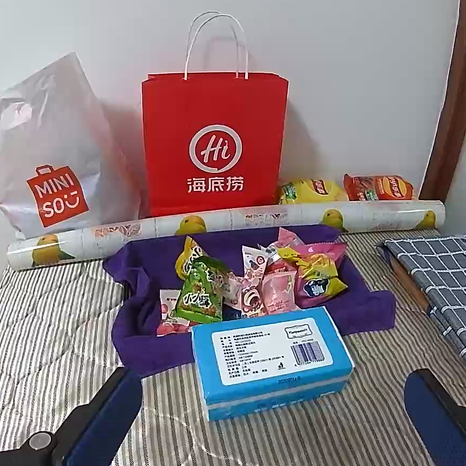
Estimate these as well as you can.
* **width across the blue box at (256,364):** 9.8cm
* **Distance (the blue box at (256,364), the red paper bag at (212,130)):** 36.0cm
